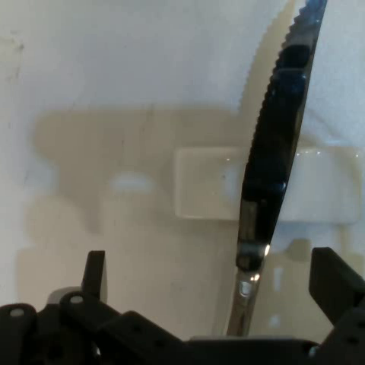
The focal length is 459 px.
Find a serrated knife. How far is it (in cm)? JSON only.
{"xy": [274, 152], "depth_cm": 18.2}
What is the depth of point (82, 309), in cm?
12.2
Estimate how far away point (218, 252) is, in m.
0.216
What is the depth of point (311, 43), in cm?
17.6
